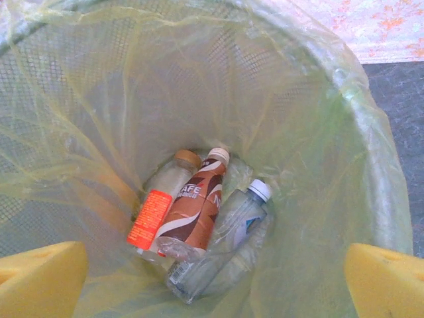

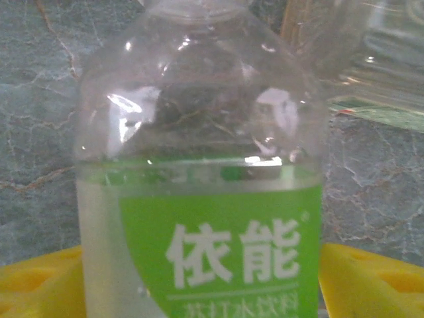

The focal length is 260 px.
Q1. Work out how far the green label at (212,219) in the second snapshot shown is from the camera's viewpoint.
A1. around 0.048 m

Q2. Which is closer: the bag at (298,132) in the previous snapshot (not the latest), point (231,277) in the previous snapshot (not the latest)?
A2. the bag at (298,132) in the previous snapshot (not the latest)

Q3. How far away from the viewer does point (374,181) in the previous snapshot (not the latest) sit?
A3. around 0.105 m

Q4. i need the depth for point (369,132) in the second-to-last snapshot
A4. around 0.110 m

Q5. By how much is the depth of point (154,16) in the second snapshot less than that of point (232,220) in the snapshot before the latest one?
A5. 0.252 m

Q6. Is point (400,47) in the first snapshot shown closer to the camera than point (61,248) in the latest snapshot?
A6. no

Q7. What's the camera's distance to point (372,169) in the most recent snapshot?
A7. around 0.110 m

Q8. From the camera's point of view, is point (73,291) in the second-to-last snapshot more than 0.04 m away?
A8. yes

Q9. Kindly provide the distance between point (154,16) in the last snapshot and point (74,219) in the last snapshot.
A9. around 0.084 m

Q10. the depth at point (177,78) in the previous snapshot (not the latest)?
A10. around 0.227 m

